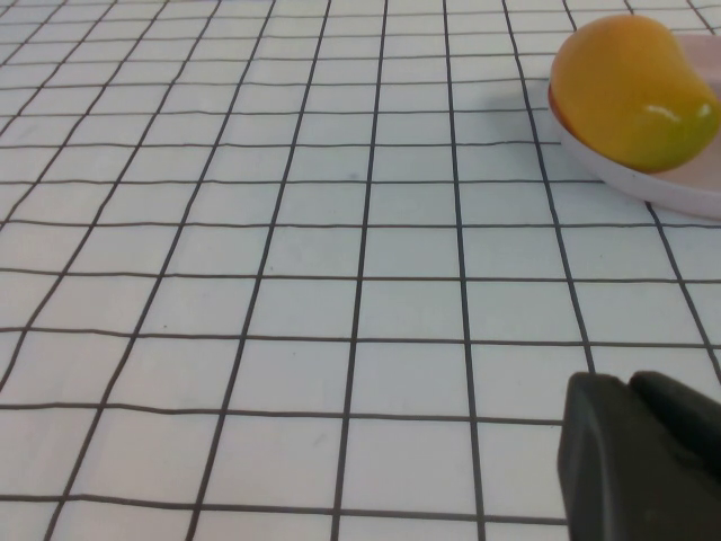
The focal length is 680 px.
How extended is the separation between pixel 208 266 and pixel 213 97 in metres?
0.18

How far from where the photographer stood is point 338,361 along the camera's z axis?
0.946ft

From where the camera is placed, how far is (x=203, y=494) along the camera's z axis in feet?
0.81

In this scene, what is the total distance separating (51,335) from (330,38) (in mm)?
328

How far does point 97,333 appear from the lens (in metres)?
0.31

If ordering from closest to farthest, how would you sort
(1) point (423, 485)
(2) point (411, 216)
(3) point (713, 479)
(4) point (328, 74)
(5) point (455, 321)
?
(3) point (713, 479)
(1) point (423, 485)
(5) point (455, 321)
(2) point (411, 216)
(4) point (328, 74)

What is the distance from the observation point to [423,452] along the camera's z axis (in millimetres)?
253

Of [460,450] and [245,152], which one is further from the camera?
[245,152]

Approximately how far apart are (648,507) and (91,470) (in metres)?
0.23

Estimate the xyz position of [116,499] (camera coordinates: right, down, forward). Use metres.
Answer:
(-0.086, 0.079, 0.246)

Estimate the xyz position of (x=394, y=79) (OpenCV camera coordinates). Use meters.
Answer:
(0.027, -0.139, 0.474)

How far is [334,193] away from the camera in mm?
380

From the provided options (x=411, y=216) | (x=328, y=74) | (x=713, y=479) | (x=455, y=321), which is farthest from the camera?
(x=328, y=74)

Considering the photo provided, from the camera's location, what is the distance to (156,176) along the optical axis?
40.2cm

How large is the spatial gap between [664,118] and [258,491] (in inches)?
9.71

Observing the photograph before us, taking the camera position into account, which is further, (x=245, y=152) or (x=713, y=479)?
(x=245, y=152)

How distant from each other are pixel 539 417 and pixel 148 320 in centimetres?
17.7

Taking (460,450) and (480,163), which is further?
(480,163)

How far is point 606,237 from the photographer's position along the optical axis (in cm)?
33.7

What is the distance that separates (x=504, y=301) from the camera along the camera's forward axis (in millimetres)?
308

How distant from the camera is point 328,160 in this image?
1.326ft

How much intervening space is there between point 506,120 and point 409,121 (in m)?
0.06

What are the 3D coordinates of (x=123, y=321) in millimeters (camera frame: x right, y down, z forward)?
(-107, 19, 314)
